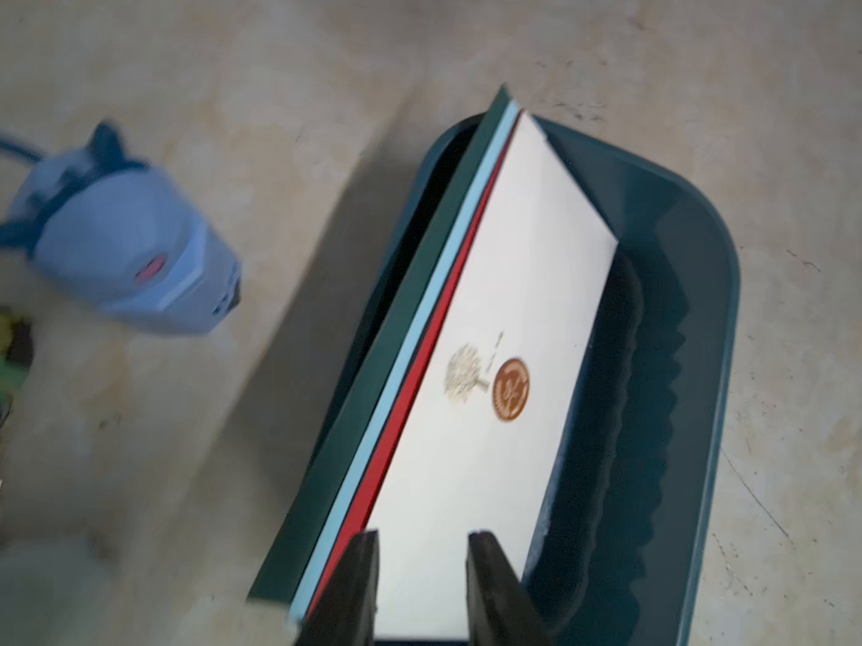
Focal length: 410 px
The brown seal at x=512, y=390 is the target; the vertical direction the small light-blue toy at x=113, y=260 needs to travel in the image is down.
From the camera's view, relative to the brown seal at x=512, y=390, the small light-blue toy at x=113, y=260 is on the left.
